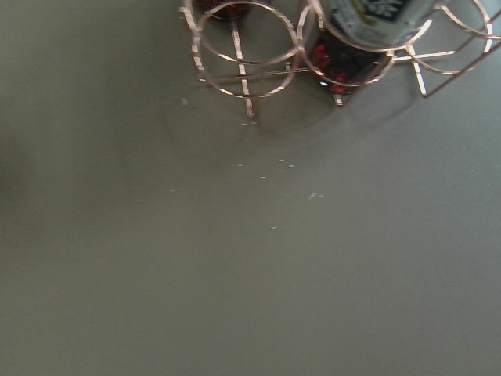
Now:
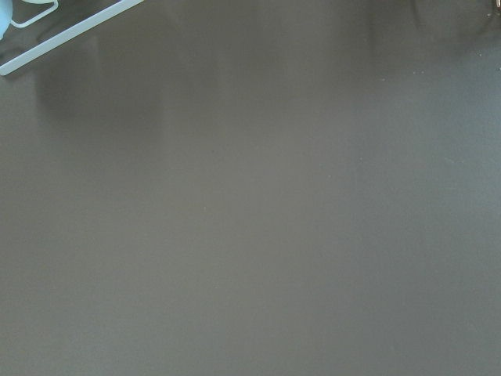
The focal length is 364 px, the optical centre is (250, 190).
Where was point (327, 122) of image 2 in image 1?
[78, 252]
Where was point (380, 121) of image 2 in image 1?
[136, 245]
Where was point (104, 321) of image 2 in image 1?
out of view
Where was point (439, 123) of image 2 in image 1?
[201, 241]
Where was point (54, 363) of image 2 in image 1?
out of view
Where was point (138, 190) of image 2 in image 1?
out of view
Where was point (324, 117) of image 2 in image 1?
[75, 246]
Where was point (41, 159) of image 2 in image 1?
out of view
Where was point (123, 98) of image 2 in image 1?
out of view
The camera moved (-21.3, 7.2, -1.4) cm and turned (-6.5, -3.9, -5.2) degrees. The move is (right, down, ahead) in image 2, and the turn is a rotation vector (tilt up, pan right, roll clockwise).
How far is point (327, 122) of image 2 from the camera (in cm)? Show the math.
Same point in image 1: (78, 252)
Lens distortion: small
Without the rotation = (78, 252) rotated by (6.5, 3.9, 5.2) degrees = (106, 195)
Parallax in x = 106 - 327 = -221 px
Pixels from centre = 106 - 250 = -144 px
Depth = (focal length * move right - pixels from centre * move ahead) / parallax = (364 * (-21.3) - (-144) * (-1.4)) / (-221) = (-7753.2 - 201.6) / (-221) = -7954.8 / (-221) = 36.0 cm
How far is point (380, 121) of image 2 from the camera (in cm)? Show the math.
Same point in image 1: (136, 245)
Lens distortion: small
Without the rotation = (136, 245) rotated by (6.5, 3.9, 5.2) degrees = (161, 194)
Parallax in x = 161 - 380 = -219 px
Pixels from centre = 161 - 250 = -89 px
Depth = (focal length * move right - pixels from centre * move ahead) / parallax = (364 * (-21.3) - (-89) * (-1.4)) / (-219) = (-7753.2 - 124.6) / (-219) = -7877.8 / (-219) = 36.0 cm
